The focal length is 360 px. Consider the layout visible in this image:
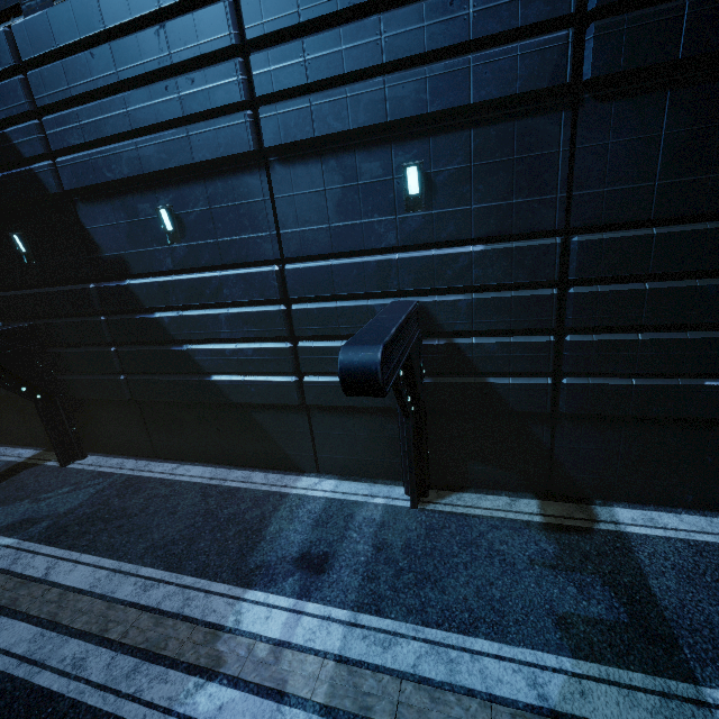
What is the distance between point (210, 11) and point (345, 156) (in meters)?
3.75

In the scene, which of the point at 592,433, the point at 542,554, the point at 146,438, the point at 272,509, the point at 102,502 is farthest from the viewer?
the point at 146,438

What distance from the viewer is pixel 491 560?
7145 millimetres

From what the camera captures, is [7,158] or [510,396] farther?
[7,158]

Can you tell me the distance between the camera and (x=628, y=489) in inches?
315

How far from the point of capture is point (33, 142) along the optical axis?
363 inches

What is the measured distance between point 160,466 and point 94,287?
587cm

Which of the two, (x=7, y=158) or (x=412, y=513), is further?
(x=7, y=158)

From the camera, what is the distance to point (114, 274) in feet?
33.3

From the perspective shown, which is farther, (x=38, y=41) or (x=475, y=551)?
(x=38, y=41)

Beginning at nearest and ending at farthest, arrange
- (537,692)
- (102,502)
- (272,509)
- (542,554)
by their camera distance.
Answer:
(537,692)
(542,554)
(272,509)
(102,502)

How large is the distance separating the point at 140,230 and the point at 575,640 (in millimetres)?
12559

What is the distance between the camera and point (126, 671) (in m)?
5.90

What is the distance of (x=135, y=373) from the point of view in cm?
1120

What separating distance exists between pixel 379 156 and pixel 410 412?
5.34 metres

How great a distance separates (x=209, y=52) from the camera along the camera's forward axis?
24.0 feet

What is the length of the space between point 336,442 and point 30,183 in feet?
35.4

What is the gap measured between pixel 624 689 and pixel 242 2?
12947mm

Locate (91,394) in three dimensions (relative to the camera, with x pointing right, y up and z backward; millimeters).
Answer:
(-8787, -1160, -11789)

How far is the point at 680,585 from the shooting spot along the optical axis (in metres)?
6.26

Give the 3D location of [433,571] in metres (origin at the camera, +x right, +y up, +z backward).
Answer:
(1.44, -4.15, -7.04)

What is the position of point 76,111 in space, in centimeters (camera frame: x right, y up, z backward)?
(-675, 592, -859)

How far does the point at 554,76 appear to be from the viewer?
19.4 feet
